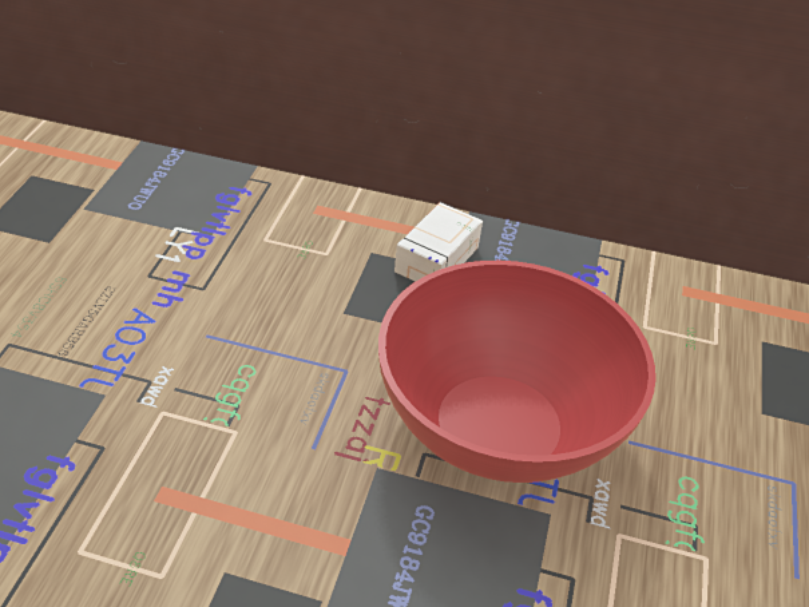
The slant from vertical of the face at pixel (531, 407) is 90°.
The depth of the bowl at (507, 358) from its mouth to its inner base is 2.3 inches.
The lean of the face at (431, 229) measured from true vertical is 90°.
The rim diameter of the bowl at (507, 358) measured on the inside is 5.4 inches.
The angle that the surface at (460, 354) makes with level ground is 48°.
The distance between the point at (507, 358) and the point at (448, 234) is 4.1 inches.
